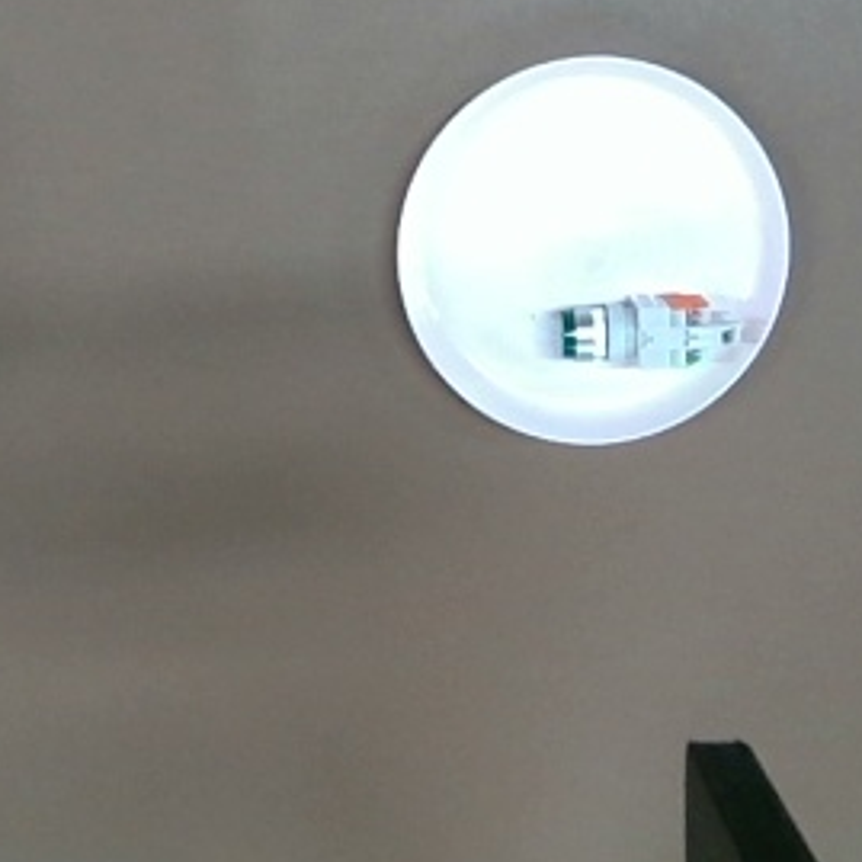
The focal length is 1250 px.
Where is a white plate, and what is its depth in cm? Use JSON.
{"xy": [597, 181], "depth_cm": 59.3}
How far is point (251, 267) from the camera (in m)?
0.611
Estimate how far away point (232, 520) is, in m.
0.632
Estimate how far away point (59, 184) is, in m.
0.607
